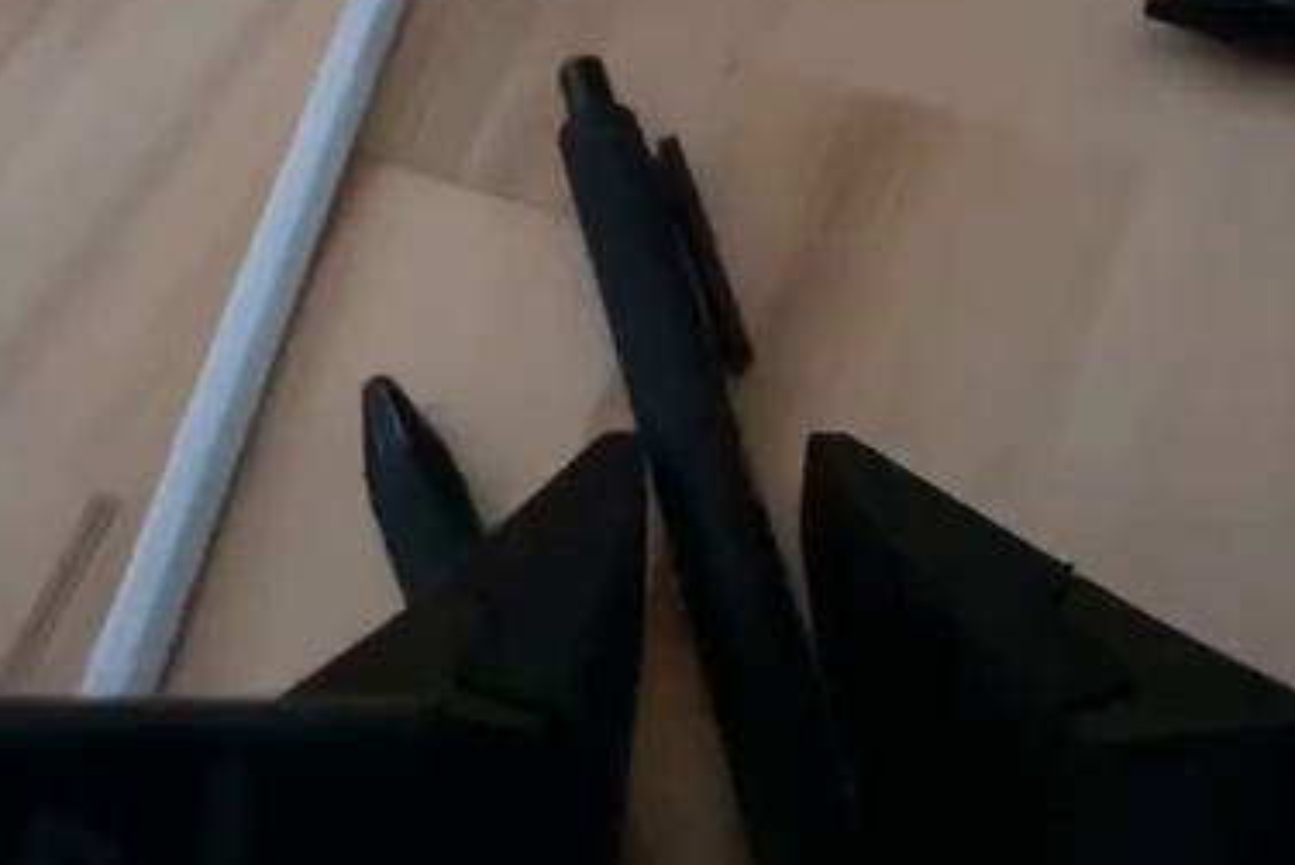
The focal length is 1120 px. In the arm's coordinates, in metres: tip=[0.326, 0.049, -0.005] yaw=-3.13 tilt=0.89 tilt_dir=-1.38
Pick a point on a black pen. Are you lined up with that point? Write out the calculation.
Black pen: at (687, 449)
Spot straight below the gripper: (744, 499)
Offset right in the image ≈ -0.005 m
Offset up in the image ≈ 0.004 m
Image right, in the arm's axes = (cos(yaw), sin(yaw)) = (cos(-3.13), sin(-3.13)) = (-1.000, -0.012)
Image up, in the arm's axes = (-sin(yaw), cos(yaw)) = (0.012, -1.000)
Move = offset right × image right + offset up × image up = -0.005 × (-1.000, -0.012) + 0.004 × (0.012, -1.000) = (0.005, -0.004) m
Goal = tip + move = (0.326, 0.049) + (0.005, -0.004) = (0.331, 0.045) m
Length of the move = √(0.005² + (-0.004)²) = 0.006 m
Lined up (within 0.02 m)? 0.006 < 0.02, so yes
